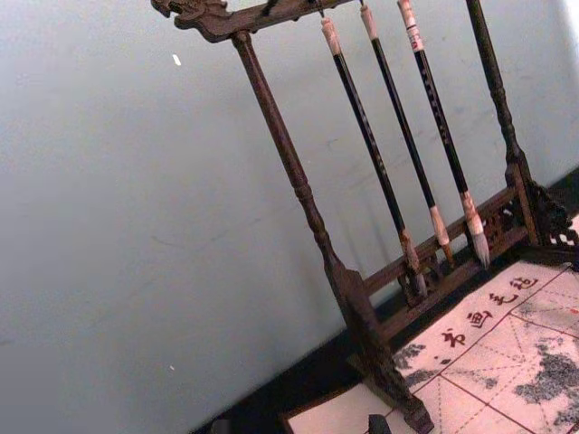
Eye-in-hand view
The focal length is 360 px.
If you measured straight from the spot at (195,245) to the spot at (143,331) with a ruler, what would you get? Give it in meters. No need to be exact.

roughly 0.10 meters

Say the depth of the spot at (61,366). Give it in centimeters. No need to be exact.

roughly 35 centimeters

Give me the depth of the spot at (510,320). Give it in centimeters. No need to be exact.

roughly 26 centimeters

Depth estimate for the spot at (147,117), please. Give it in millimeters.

roughly 322 millimeters

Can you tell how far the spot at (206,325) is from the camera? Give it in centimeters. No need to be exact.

roughly 39 centimeters

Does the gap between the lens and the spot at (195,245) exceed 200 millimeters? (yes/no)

yes

